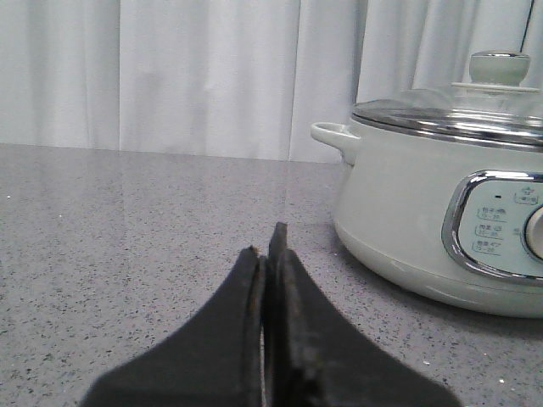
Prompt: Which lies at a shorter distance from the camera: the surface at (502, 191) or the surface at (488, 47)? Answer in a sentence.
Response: Of the surface at (502, 191) and the surface at (488, 47), the camera is closer to the surface at (502, 191).

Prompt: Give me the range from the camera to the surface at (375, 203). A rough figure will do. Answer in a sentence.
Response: From the viewpoint of this photo, the surface at (375, 203) is 33 centimeters away.

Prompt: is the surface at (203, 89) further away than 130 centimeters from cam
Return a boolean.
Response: False

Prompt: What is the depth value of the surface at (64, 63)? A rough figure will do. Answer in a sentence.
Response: The camera is separated from the surface at (64, 63) by 74 centimeters.

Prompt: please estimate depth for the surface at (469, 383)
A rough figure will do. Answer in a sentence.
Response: The camera is separated from the surface at (469, 383) by 24 centimeters.

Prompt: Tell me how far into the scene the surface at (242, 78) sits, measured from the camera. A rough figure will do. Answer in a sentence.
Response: The estimated depth of the surface at (242, 78) from the camera is 76 centimeters.

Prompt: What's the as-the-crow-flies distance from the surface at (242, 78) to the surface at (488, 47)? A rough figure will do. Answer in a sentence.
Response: The surface at (242, 78) and the surface at (488, 47) sit about 45 centimeters from each other.

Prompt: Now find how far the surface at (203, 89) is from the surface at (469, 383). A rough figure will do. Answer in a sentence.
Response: From the surface at (469, 383) to the surface at (203, 89) it is 65 centimeters.

